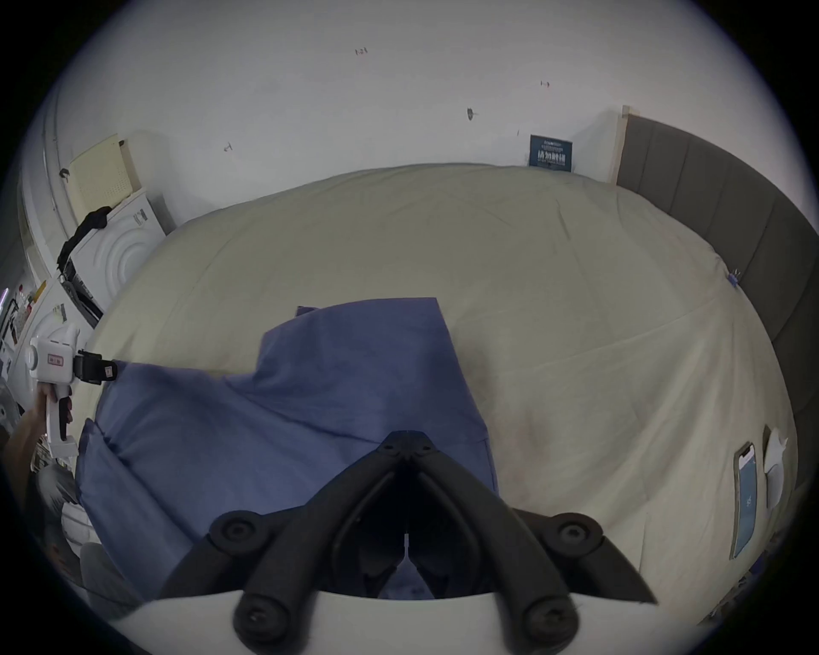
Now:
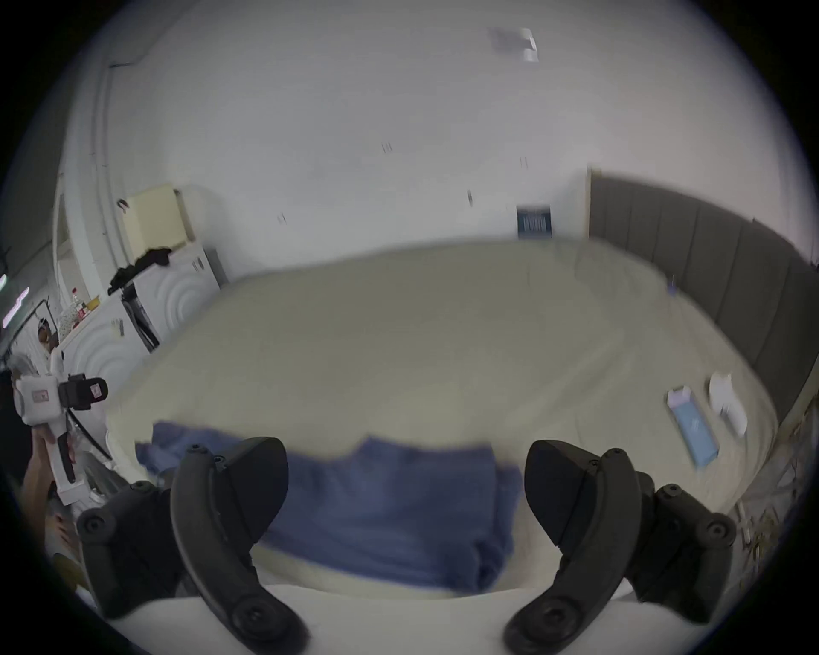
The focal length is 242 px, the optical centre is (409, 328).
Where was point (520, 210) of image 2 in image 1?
[534, 140]
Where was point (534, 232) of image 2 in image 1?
[550, 165]
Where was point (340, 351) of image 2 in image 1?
[227, 346]
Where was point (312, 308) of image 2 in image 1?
[226, 261]
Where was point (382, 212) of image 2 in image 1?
[350, 129]
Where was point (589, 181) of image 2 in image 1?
[625, 124]
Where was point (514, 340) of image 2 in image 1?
[556, 350]
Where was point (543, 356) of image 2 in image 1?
[609, 394]
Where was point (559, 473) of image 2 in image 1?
on the gripper
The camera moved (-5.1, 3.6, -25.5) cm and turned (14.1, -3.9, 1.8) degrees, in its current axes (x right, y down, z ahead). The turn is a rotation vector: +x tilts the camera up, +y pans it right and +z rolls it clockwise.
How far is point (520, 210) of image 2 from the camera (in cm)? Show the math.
In image 1: (534, 140)
Lens distortion: too large to triangulate
Depth ≈ 99.1 cm
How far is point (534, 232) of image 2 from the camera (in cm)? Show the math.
In image 1: (550, 165)
Lens distortion: too large to triangulate
Depth ≈ 103.7 cm
